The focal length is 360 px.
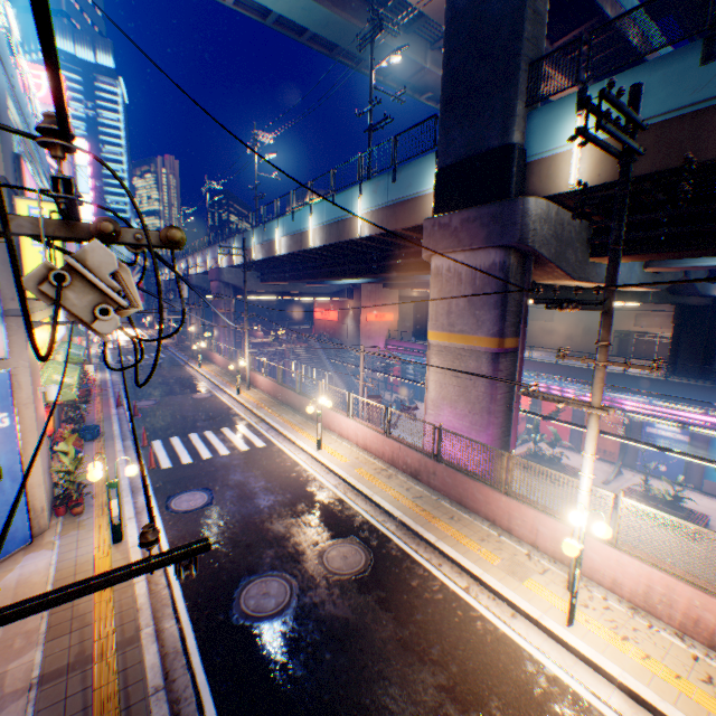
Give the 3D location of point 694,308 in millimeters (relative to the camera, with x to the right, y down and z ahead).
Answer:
(28363, -4200, 30203)

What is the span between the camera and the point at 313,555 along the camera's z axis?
9.07 meters

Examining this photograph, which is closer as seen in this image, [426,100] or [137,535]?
[137,535]

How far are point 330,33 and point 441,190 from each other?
18.6 metres

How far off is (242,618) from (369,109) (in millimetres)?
20349

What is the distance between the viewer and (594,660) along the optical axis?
631 centimetres

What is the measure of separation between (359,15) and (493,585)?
3032cm

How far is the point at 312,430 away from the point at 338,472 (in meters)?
4.49

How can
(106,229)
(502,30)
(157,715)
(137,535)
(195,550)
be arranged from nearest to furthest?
(106,229) → (195,550) → (157,715) → (137,535) → (502,30)

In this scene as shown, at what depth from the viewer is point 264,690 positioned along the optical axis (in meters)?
5.91

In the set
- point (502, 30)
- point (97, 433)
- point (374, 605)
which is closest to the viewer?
point (374, 605)

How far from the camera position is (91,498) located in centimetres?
1104

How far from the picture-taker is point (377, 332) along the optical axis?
158 feet

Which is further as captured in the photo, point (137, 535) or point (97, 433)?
point (97, 433)

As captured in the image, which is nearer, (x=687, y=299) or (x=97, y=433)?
(x=97, y=433)

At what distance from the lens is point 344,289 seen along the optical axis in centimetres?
4462

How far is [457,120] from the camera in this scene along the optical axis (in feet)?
39.4

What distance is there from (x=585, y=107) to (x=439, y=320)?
8030 millimetres

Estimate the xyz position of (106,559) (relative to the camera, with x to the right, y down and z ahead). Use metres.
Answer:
(-5.95, 4.78, 8.48)

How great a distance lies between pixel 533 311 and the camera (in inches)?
2106

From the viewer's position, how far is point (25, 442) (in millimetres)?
8852

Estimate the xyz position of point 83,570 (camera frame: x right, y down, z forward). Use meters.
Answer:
(-6.26, 4.83, 8.16)

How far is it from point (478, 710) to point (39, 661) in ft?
24.1
